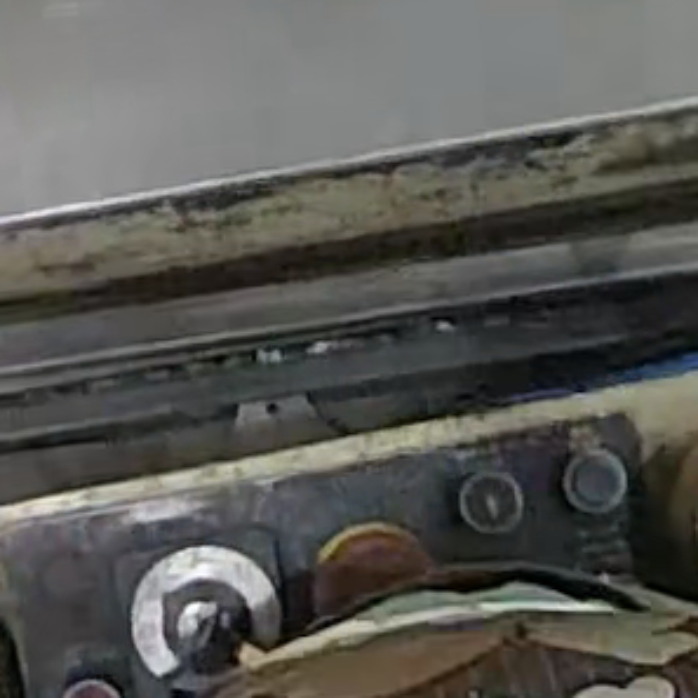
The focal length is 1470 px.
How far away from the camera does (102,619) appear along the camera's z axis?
0.684 m

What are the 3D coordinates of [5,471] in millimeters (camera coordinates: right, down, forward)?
(-353, 126, 1504)

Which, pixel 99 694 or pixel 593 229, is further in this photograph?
pixel 593 229

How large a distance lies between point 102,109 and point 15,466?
2.996ft

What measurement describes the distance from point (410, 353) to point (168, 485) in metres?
0.782

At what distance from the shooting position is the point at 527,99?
0.648 meters

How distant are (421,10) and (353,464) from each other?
207mm

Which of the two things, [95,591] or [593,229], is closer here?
[95,591]

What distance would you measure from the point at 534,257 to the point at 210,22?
0.983ft

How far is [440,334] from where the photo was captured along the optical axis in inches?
57.56

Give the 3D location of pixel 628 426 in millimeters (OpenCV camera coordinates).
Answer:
(133, 37, 703)

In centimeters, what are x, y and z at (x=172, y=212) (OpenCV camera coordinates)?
(-7.3, -5.6, 61.4)

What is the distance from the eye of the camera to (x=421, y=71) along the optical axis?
2.133 ft

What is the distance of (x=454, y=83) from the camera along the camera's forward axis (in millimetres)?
650

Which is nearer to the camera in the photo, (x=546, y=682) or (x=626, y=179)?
(x=546, y=682)

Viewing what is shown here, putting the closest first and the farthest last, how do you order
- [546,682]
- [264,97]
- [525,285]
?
[546,682] → [264,97] → [525,285]

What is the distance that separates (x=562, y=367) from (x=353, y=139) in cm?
83.7

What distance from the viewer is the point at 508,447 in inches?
27.49

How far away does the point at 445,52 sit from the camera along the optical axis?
0.649 m

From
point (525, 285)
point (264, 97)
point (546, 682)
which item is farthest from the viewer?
point (525, 285)

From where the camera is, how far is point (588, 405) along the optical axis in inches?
27.65

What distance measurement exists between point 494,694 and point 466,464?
1.133ft

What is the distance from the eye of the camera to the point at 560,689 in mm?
350
